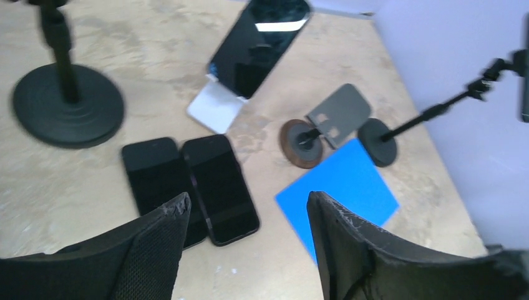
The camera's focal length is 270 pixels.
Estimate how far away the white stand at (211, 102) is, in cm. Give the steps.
True span ≈ 6.6 cm
Endpoints: (198, 93), (234, 118)
Span in pixels = √((234 − 198)² + (118 − 93)²) = 44 px
Depth = focal length × true span ÷ span in pixels = 270 × 6.6 ÷ 44 = 40.5 cm
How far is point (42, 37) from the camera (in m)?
0.217
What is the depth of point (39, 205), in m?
0.280
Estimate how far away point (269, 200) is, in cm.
41.3
